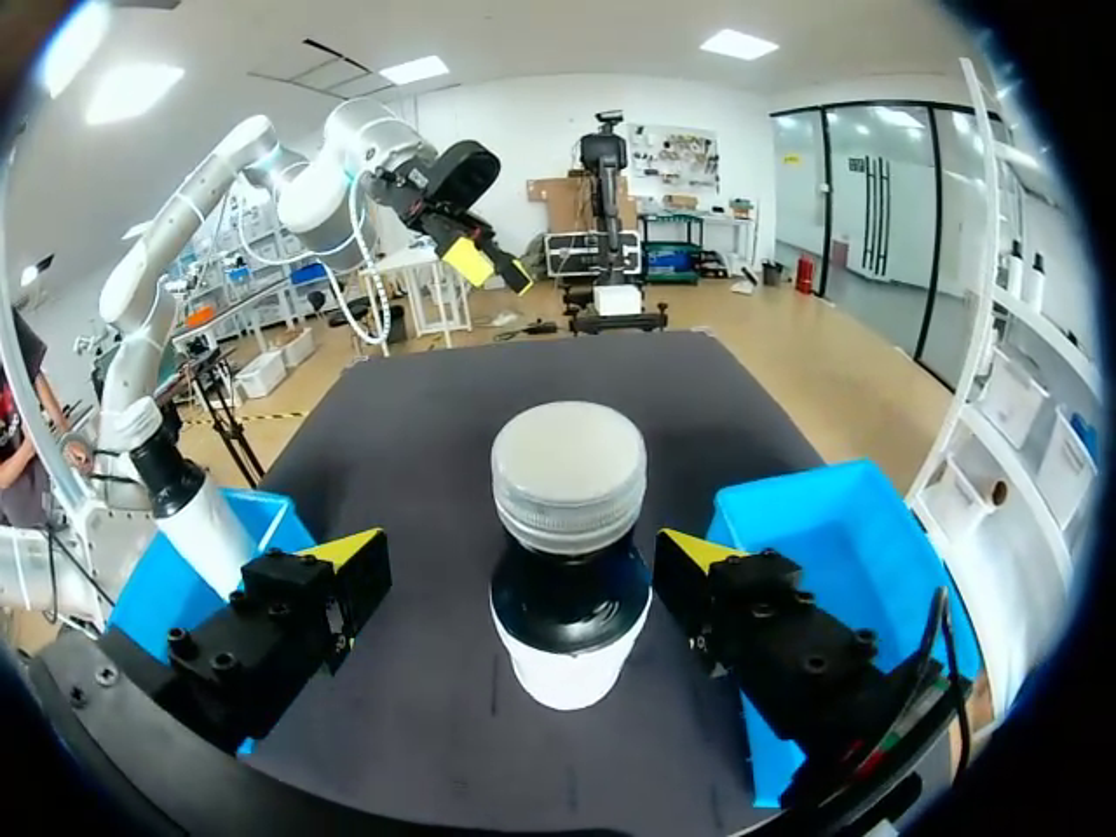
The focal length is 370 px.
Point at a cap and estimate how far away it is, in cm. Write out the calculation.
Position in the image: (567, 457)
Edge pixels: (492, 477), (646, 477)
Apparent size = 646 - 492 = 154 px
Real size: about 3.7 cm
Distance = focal length * real size / apparent size = 370 * 3.7 / 154 = 8.9 cm
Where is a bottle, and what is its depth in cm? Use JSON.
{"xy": [571, 579], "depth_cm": 9.4}
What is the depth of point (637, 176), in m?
3.617
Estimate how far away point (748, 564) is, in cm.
6.9
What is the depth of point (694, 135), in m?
3.257
